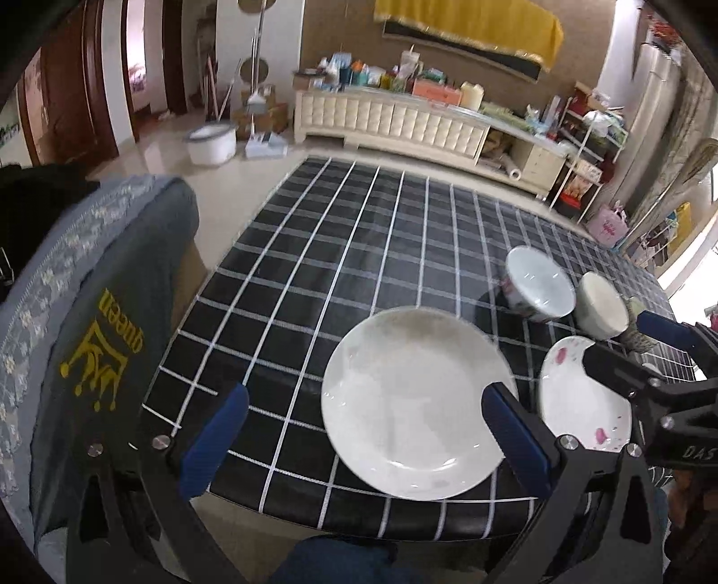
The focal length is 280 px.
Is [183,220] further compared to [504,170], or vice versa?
[504,170]

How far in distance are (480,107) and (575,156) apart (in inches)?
26.87

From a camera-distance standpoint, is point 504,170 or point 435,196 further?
point 504,170

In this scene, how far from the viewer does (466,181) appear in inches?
56.71

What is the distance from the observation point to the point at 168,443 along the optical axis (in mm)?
62

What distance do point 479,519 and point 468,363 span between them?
6.11 inches

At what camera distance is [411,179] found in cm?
48.6

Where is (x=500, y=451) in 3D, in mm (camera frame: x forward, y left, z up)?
(188, -116, -127)

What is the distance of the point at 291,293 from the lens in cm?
29.6

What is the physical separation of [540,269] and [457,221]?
6.34 inches

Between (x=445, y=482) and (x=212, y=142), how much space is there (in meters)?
1.602

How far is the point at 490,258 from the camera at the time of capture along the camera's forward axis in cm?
37.9

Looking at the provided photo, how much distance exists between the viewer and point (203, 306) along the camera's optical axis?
0.882 feet

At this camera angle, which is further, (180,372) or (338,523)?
(180,372)

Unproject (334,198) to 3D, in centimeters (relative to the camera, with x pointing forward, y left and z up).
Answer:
(41.4, 4.5, 16.3)

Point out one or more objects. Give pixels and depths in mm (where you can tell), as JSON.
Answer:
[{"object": "white bucket", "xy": [211, 144], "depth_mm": 1116}, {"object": "plain white plate", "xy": [415, 402], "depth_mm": 232}, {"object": "black checked table", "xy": [341, 252], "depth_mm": 343}, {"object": "grey cloth-covered chair", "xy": [99, 315]}, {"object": "cream bowl", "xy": [601, 306]}, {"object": "cream cabinet", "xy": [391, 121], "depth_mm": 1313}]

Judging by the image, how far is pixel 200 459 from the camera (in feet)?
0.214

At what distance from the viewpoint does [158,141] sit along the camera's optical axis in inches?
62.68
